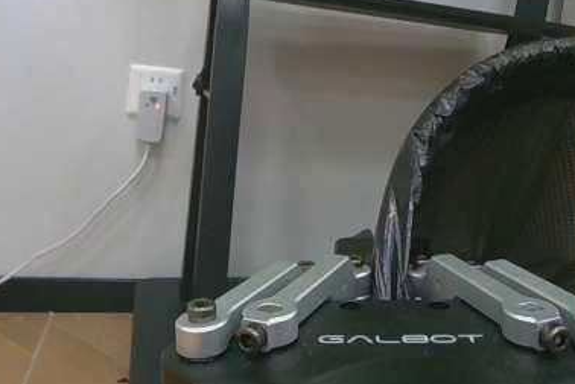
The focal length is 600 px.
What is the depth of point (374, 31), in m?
1.079
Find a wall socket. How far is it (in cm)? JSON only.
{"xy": [146, 78], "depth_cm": 98.4}
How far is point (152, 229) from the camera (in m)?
1.039
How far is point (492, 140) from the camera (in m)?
0.266
